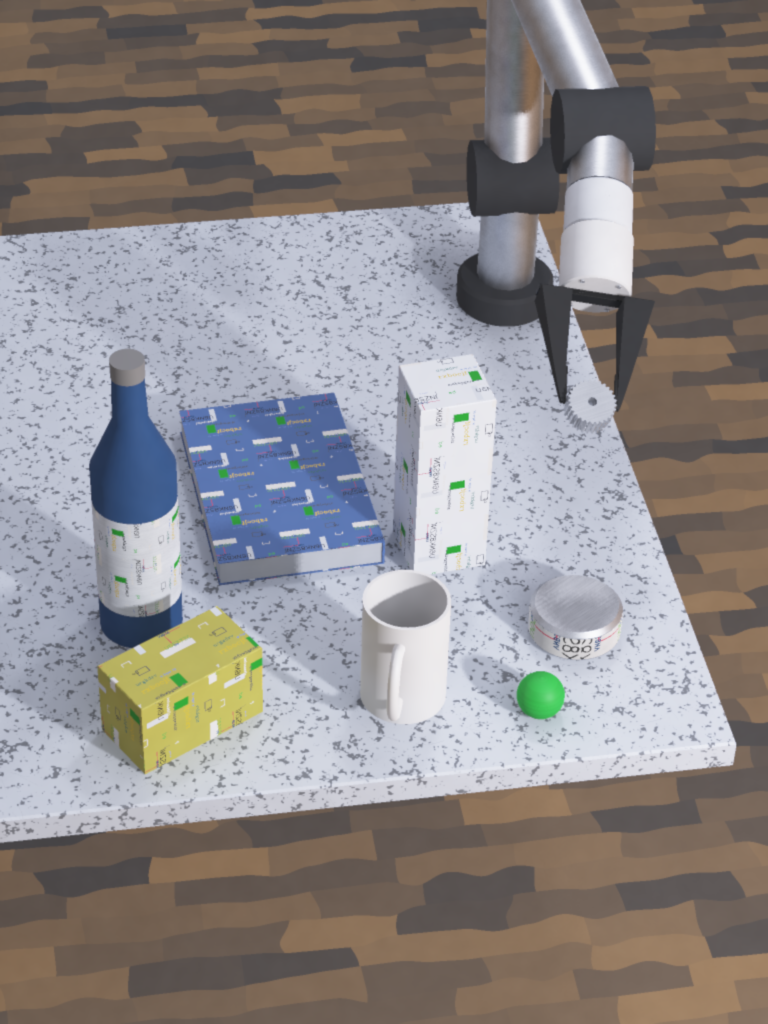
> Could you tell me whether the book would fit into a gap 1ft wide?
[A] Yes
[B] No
A
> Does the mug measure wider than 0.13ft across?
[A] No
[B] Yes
B
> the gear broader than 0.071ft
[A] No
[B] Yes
B
